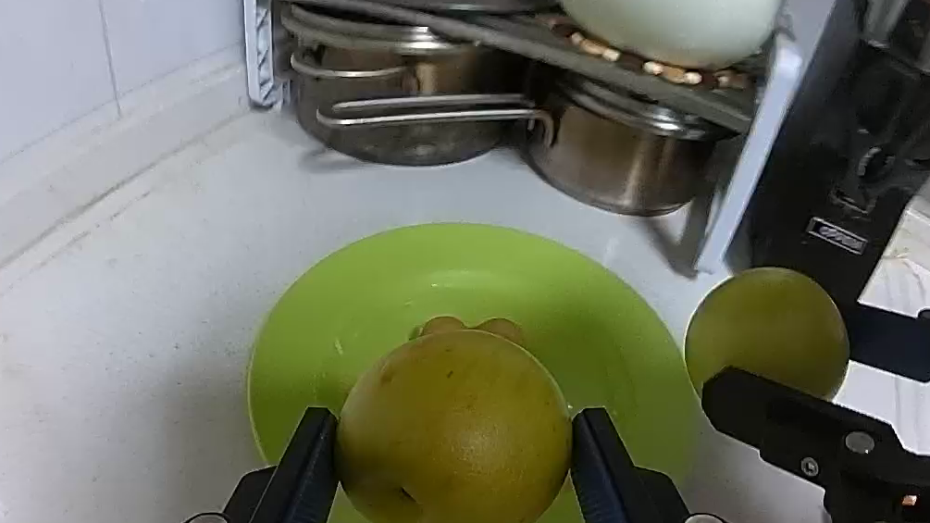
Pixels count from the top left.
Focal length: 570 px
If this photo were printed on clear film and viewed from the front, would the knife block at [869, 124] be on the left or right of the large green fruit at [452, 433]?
Right

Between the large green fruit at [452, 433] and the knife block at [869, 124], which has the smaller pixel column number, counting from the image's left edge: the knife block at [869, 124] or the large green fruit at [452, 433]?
The large green fruit

